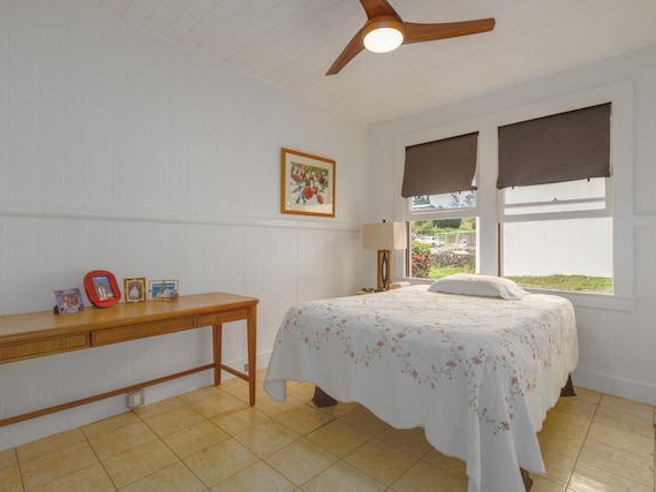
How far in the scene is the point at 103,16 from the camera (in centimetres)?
224

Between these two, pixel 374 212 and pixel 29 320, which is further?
pixel 374 212

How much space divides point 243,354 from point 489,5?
311cm

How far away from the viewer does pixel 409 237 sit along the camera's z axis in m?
4.04

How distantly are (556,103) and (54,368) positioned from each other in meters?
4.18

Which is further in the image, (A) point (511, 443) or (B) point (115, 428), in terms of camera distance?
(B) point (115, 428)

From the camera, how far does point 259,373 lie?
121 inches

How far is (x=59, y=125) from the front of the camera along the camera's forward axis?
82.2 inches

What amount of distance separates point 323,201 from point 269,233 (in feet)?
2.62

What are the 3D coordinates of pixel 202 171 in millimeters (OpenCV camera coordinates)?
(-1000, -598, 2742)

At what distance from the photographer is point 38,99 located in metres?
2.02

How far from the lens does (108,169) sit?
228 centimetres

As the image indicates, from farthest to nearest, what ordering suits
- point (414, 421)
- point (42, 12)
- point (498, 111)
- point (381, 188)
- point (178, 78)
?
point (381, 188), point (498, 111), point (178, 78), point (42, 12), point (414, 421)

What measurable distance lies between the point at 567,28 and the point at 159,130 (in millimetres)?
2926

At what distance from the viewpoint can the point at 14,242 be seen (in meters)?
1.96

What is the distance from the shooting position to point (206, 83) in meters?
2.76

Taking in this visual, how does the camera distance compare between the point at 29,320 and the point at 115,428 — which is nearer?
the point at 29,320

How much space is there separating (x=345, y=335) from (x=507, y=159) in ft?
7.91

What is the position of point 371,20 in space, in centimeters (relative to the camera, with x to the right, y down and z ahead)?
(23, -118, 180)

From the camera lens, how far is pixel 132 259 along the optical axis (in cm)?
239

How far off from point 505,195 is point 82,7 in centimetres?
358

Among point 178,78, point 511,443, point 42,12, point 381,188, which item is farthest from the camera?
point 381,188

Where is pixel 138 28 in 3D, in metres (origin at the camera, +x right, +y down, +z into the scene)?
(-1.32, -1.52, 2.40)
